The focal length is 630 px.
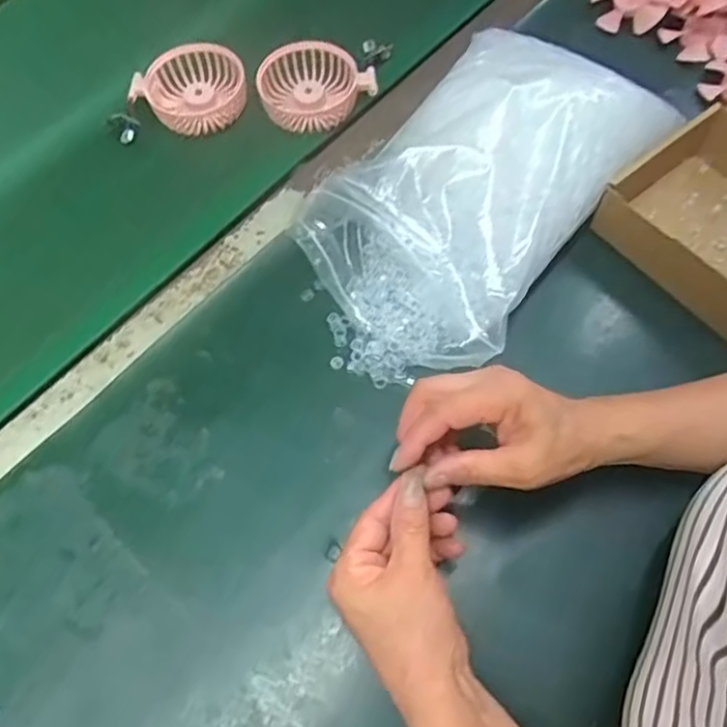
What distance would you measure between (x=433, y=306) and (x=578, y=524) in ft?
0.593

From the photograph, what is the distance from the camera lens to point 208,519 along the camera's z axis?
42.0cm

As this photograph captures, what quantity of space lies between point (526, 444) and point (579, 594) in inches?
4.90

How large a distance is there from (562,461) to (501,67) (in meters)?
0.302

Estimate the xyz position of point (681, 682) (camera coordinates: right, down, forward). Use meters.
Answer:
(0.145, 0.146, 0.287)

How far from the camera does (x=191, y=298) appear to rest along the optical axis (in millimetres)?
497

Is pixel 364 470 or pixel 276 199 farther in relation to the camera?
pixel 276 199

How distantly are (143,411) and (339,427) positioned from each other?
0.142 meters

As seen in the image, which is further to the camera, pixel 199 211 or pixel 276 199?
pixel 199 211

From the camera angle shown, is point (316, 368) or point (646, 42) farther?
point (646, 42)

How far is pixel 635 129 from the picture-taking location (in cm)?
48.5

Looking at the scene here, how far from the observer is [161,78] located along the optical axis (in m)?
0.594

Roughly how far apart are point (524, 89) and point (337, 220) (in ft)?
0.544

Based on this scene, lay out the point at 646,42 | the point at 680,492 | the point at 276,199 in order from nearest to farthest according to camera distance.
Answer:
the point at 680,492 < the point at 276,199 < the point at 646,42

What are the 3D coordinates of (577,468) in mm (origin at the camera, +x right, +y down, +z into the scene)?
(124, 61, 364)

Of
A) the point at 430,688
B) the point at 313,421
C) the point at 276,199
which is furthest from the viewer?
the point at 276,199

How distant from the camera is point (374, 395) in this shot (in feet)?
1.508

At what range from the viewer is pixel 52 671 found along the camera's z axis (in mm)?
383

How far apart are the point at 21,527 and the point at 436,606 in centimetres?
27.8

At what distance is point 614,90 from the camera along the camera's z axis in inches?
19.52

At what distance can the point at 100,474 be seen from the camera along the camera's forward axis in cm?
43.4

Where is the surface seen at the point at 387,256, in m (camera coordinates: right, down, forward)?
(0.019, -0.085, 0.497)

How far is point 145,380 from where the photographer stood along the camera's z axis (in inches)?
18.28
